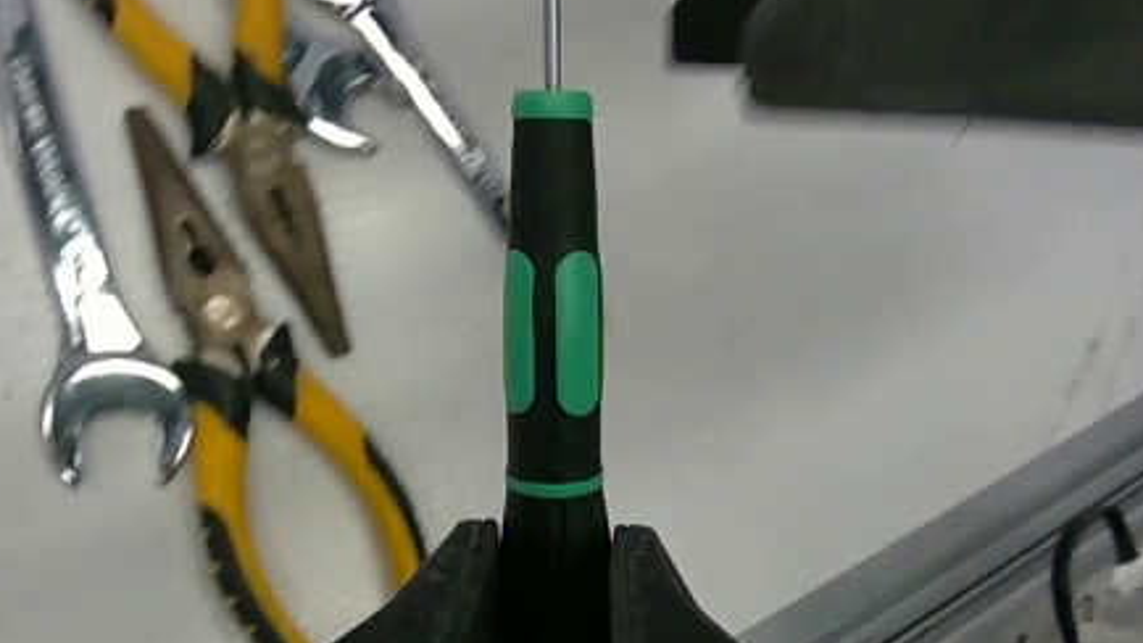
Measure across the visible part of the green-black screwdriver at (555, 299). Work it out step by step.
Physical size ≈ 1.2 cm
Endpoints: (506, 299), (601, 299)
Apparent size = 601 - 506 = 95 px
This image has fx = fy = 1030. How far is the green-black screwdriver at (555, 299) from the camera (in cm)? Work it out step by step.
Distance = focal length · physical size / apparent size = 1030 · 1.2 / 95 = 13.0 cm
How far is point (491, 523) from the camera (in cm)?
14.5
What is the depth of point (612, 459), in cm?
34.4
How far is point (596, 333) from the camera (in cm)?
13.1
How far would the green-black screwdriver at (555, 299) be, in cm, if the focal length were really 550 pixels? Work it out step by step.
Distance = focal length · physical size / apparent size = 550 · 1.2 / 95 = 6.9 cm
